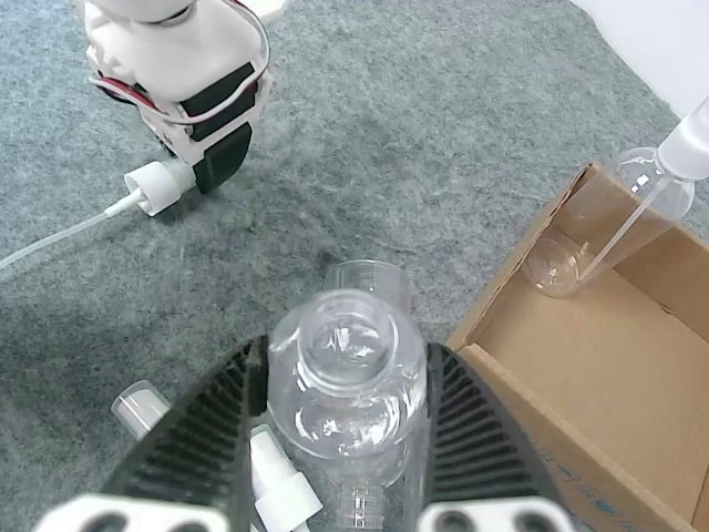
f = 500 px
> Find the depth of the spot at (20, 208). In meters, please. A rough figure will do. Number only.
0.24
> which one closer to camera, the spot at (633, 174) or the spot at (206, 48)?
spot at (206, 48)
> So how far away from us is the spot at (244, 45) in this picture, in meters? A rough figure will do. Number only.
0.18
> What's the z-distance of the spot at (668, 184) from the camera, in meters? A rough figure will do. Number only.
0.24
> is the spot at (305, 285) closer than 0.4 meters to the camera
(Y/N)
Y
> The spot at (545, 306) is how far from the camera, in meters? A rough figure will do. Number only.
0.31
